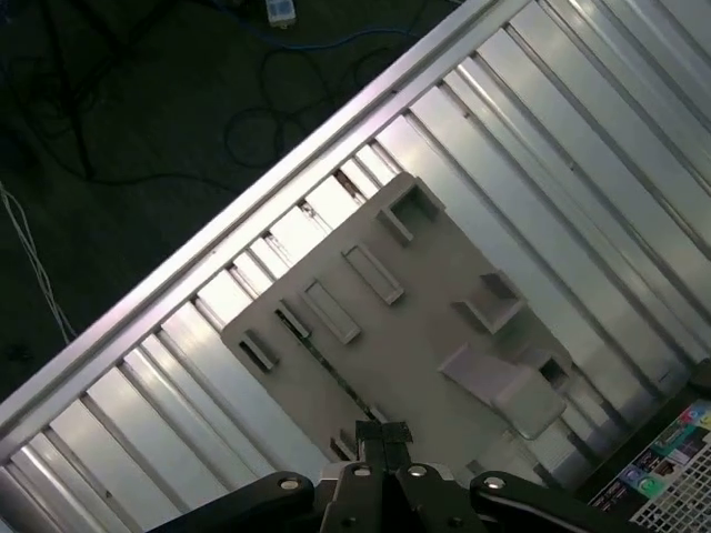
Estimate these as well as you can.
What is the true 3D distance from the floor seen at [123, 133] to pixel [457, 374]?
1210mm
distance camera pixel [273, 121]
1212mm
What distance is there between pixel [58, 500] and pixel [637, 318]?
507mm
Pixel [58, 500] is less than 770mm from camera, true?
yes
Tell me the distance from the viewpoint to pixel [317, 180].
371mm
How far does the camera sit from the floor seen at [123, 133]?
1191mm
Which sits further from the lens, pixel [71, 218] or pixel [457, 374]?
pixel [71, 218]
